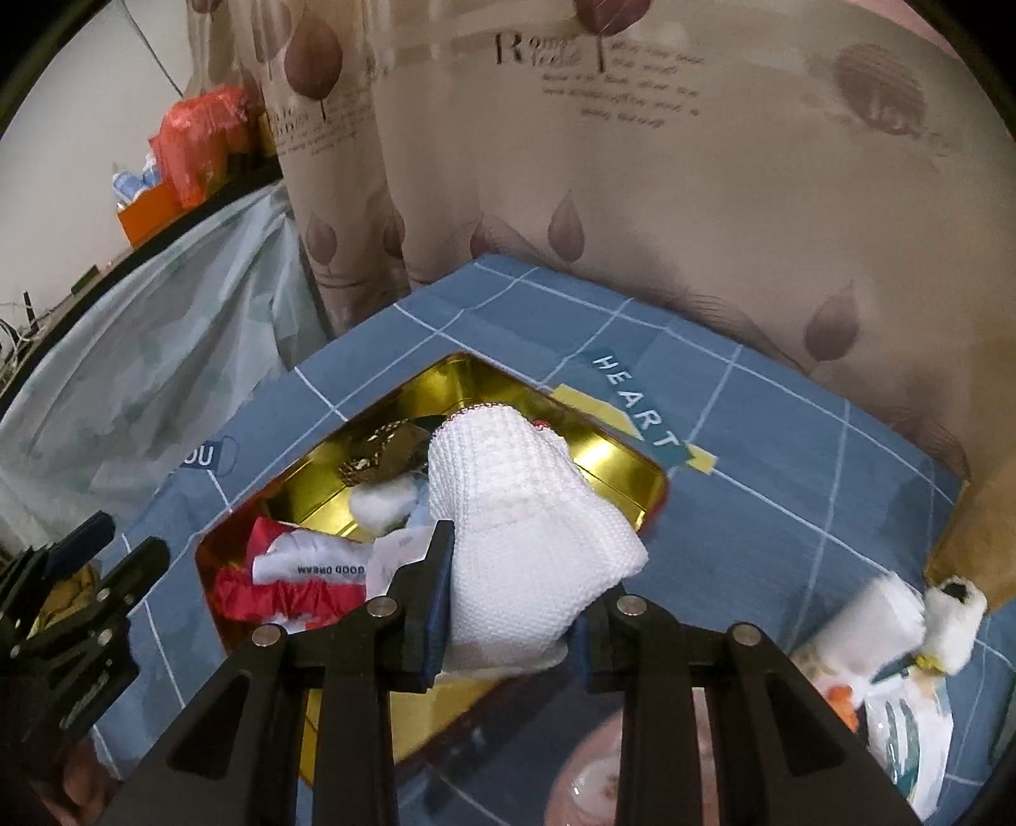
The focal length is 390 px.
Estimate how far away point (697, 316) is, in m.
0.351
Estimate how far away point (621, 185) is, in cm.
30.7
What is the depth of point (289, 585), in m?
0.181
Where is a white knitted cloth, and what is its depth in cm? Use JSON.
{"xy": [541, 546], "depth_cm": 9.5}
